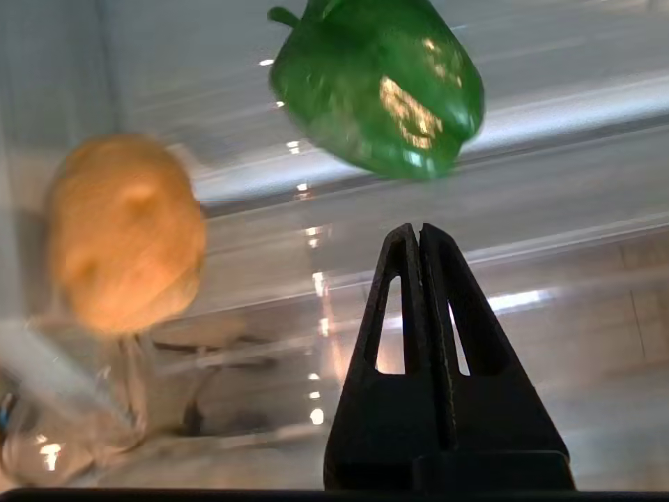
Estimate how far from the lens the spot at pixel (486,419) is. ~0.072 metres.
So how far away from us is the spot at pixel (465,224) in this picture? ~0.278 metres.
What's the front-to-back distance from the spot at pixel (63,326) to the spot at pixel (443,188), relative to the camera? ~0.057 metres.
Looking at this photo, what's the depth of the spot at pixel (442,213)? ~0.281 metres.
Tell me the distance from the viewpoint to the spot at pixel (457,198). ~0.278 metres.
